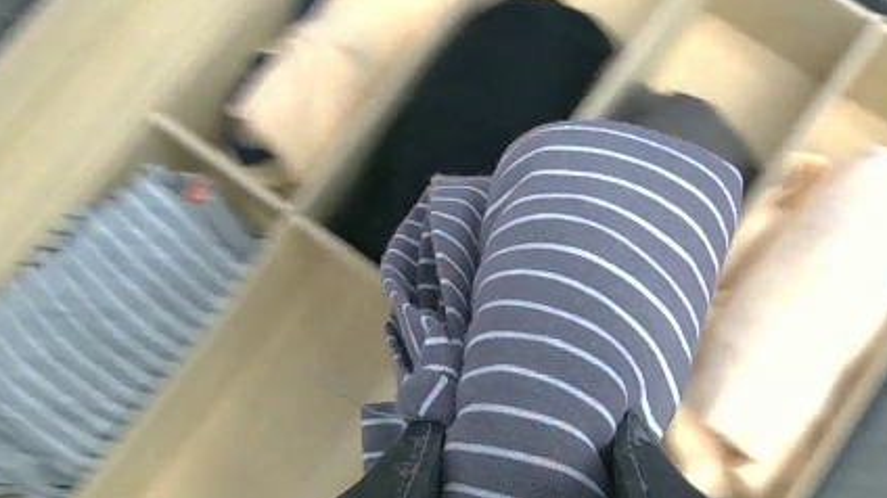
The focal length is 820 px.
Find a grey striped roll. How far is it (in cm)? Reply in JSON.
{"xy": [76, 331], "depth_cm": 23.3}
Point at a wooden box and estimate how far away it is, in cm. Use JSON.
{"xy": [243, 457], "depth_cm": 27.2}
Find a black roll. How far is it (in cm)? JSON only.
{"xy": [473, 91], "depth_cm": 25.4}
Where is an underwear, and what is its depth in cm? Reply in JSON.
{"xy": [567, 310], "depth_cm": 13.5}
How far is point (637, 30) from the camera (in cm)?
30.5
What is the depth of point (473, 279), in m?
0.15
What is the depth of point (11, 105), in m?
0.24
